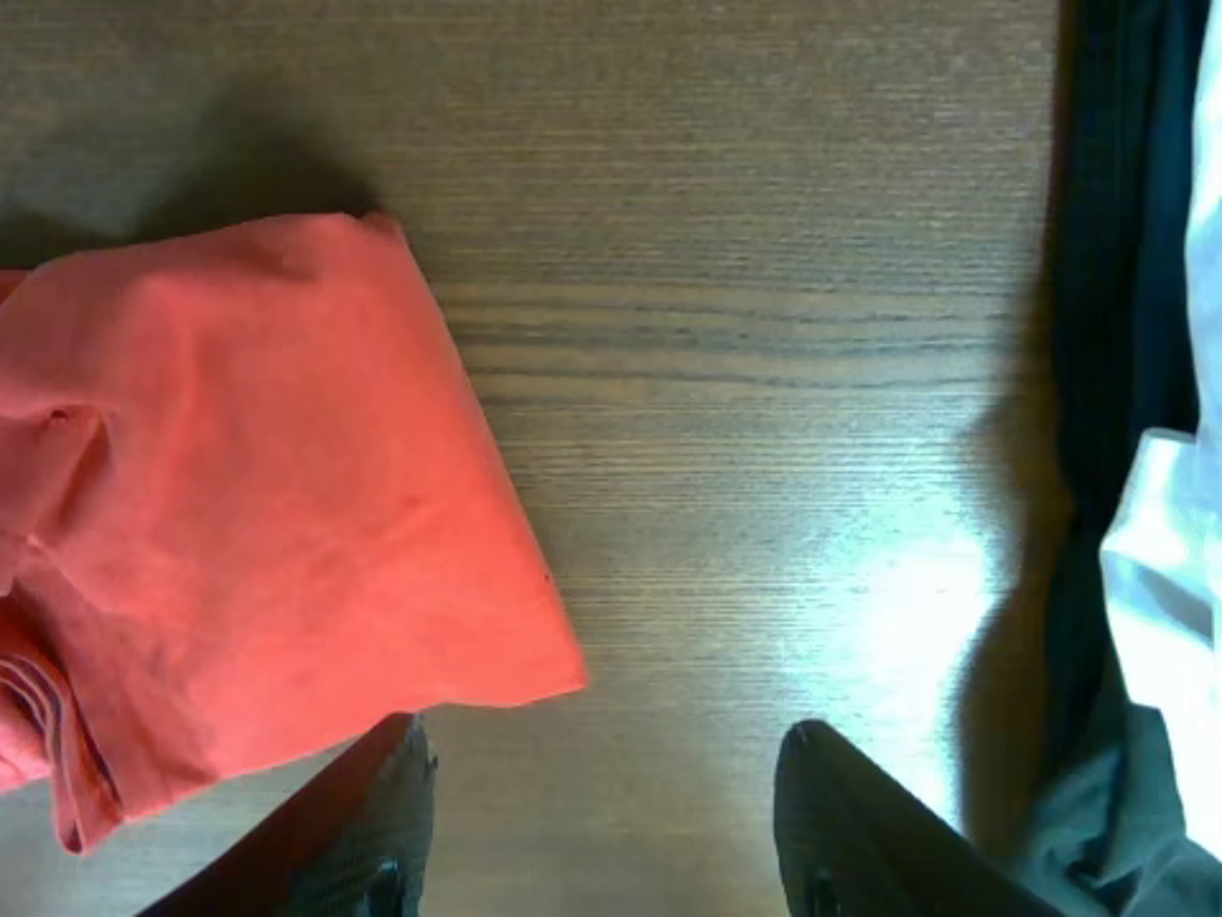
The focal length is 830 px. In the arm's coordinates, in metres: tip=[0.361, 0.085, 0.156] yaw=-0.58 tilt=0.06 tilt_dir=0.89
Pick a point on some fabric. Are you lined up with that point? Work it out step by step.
Fabric: pixel (169, 556)
Spot straight below the gripper: (601, 375)
Gap right in the image ~ -0.111 m
Gap up in the image ~ -0.033 m
Image right, in the arm's axes = (cos(yaw), sin(yaw)) = (cos(-0.58), sin(-0.58)) = (0.836, -0.548)
Image up, in the arm's axes = (-sin(yaw), cos(yaw)) = (0.548, 0.836)
Move = gap right * image right + gap up * image up = -0.111 * (0.836, -0.548) + (-0.033) * (0.548, 0.836) = (-0.111, 0.033) m
Target = tip + move = (0.361, 0.085) + (-0.111, 0.033) = (0.250, 0.118) m
Length of the move = sqrt((-0.111)**2 + 0.033**2) = 0.116 m
Lined up (within 0.02 m)? 0.116 >= 0.02, so no
